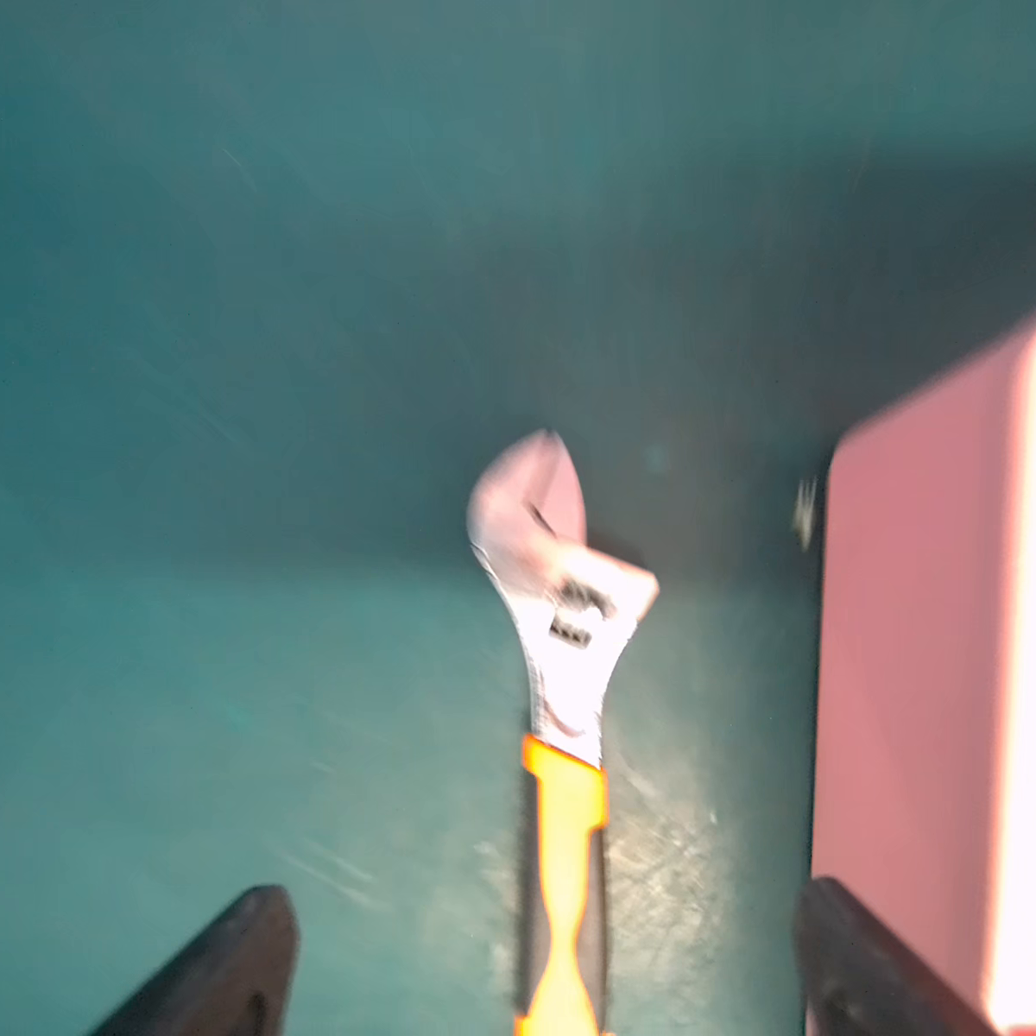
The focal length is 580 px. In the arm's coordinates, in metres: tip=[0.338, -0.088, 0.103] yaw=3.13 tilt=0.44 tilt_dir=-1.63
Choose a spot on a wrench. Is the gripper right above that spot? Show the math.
Wrench: at (578, 598)
Going straight down, the gripper lands at: (545, 700)
Offset right in the picture ≈ 0.010 m
Offset up in the picture ≈ 0.030 m
Picture right, in the arm's axes = (cos(yaw), sin(yaw)) = (cos(3.13), sin(3.13)) = (-1.000, 0.012)
Picture up, in the arm's axes = (-sin(yaw), cos(yaw)) = (-0.012, -1.000)
Move = offset right * picture right + offset up * picture up = 0.010 * (-1.000, 0.012) + 0.030 * (-0.012, -1.000) = (-0.010, -0.030) m
New position = tip + move = (0.338, -0.088) + (-0.010, -0.030) = (0.328, -0.118) m
Distance to move = sqrt((-0.010)^2 + (-0.030)^2) = 0.032 m
Lined up (within 0.02 m)? 0.032 >= 0.02, so no
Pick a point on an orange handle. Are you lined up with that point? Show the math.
Orange handle: at (566, 947)
Going straight down, the gripper lands at: (545, 700)
Offset right in the picture ≈ 0.006 m
Offset up in the picture ≈ -0.075 m
Picture right, in the arm's axes = (cos(yaw), sin(yaw)) = (cos(3.13), sin(3.13)) = (-1.000, 0.012)
Picture up, in the arm's axes = (-sin(yaw), cos(yaw)) = (-0.012, -1.000)
Move = offset right * picture right + offset up * picture up = 0.006 * (-1.000, 0.012) + (-0.075) * (-0.012, -1.000) = (-0.005, 0.075) m
New position = tip + move = (0.338, -0.088) + (-0.005, 0.075) = (0.333, -0.013) m
Distance to move = sqrt((-0.005)^2 + 0.075^2) = 0.075 m
Lined up (within 0.02 m)? 0.075 >= 0.02, so no
